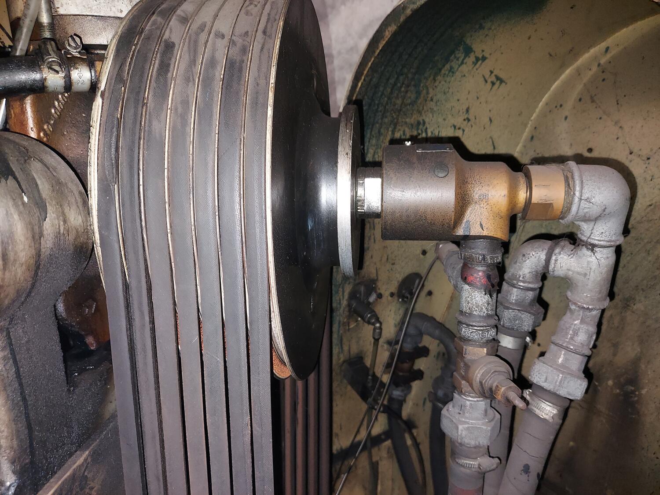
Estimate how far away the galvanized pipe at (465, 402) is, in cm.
42.5
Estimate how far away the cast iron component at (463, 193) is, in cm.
41.4
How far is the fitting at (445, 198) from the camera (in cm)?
41.4
